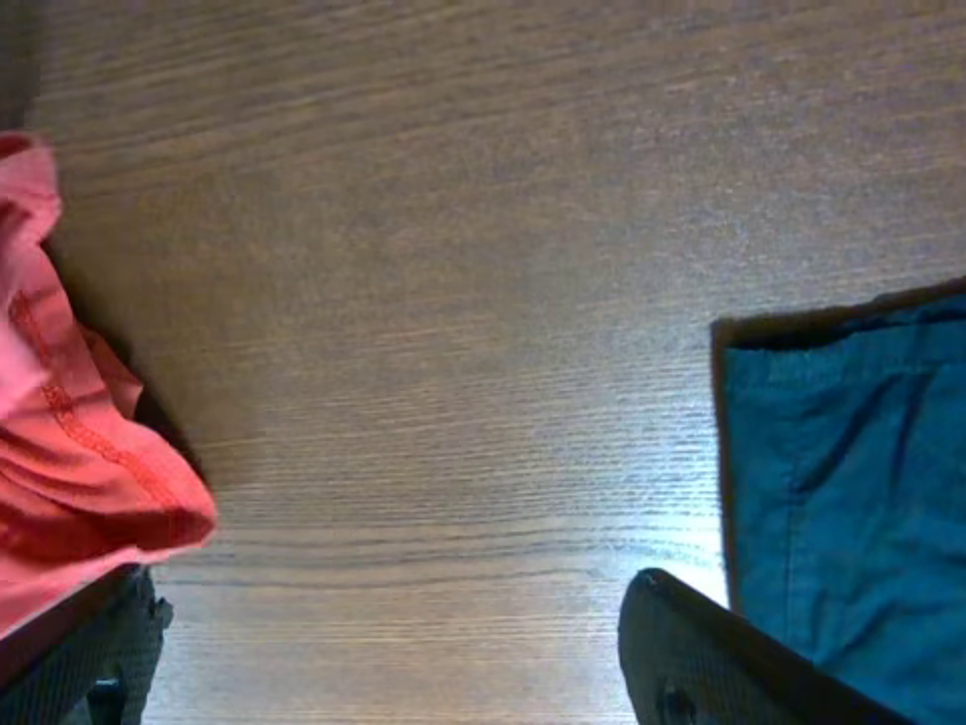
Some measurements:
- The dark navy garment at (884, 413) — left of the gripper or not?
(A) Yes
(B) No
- (B) No
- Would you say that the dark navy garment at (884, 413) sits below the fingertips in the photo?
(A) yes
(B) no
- (B) no
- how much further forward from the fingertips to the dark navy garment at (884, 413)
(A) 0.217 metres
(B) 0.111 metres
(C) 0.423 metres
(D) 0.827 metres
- (B) 0.111 metres
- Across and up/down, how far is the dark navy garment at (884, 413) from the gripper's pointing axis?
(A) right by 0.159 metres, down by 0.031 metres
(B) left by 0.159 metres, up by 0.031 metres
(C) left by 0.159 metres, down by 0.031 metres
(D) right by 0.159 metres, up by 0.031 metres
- (A) right by 0.159 metres, down by 0.031 metres
